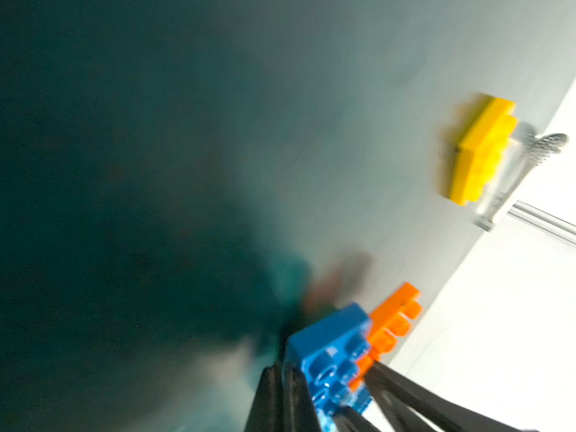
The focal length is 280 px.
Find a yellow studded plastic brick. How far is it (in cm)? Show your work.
Pixel: (483, 143)
Edge pixels: (458, 203), (501, 99)
Apparent size = √((501 - 458)² + (203 - 99)²) = 113 px
Physical size ≈ 6.2 cm
Distance from the camera = focal length × physical size / apparent size = 280 × 6.2 / 113 = 15.4 cm
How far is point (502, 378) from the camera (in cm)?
64.5
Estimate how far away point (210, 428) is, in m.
0.101
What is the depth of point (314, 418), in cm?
7.1
